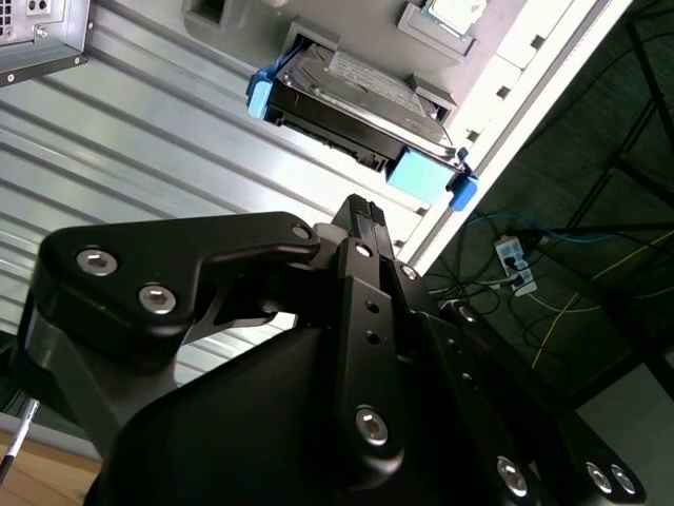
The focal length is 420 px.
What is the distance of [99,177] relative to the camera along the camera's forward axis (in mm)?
388

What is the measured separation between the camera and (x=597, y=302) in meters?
1.424

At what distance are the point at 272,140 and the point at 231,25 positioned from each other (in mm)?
98

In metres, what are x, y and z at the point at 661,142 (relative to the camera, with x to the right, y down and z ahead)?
(0.889, -0.295, 1.123)

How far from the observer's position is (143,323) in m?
0.066

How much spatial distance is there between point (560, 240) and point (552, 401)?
1.354 metres

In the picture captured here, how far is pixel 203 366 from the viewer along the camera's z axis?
52.2 centimetres

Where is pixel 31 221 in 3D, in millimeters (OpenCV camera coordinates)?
(-310, -30, 420)

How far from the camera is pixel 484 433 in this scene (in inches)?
2.86

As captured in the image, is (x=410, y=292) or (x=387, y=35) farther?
(x=387, y=35)

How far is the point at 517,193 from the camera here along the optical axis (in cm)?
124.5

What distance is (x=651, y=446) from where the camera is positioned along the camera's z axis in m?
1.445

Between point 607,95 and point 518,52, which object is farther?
point 607,95

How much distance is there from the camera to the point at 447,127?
32.8cm

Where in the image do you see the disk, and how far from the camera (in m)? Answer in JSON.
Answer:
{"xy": [353, 105], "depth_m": 0.195}

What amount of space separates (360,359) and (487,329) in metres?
0.056

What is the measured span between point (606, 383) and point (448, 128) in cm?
173.8

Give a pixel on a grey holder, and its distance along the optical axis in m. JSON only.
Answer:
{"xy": [421, 32], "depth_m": 0.293}

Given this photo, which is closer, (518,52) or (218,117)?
(518,52)
